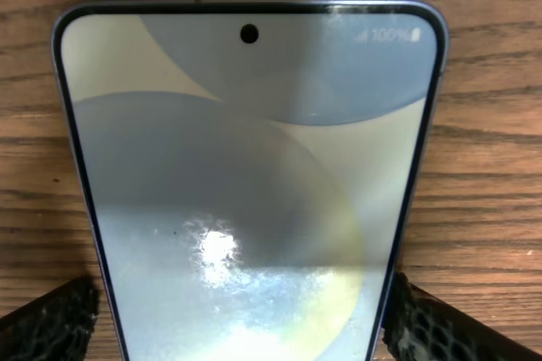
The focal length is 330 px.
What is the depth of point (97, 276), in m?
0.093
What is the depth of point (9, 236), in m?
0.087
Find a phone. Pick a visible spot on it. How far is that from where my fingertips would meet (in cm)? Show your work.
Where the fingertips would meet: pixel (241, 296), depth ~ 9.5 cm
Phone: pixel (249, 108), depth ~ 6.9 cm
Ahead = object depth - fingertip depth = 6.9 - 9.5 = -2.6 cm
Right of the fingertips ~ 0.2 cm
Down from the fingertips ~ -4.9 cm
Straight-line distance = sqrt(ahead**2 + right**2 + down**2) = sqrt((-2.6)**2 + 0.2**2 + (-4.9)**2) = 5.6 cm
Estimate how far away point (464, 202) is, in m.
0.086
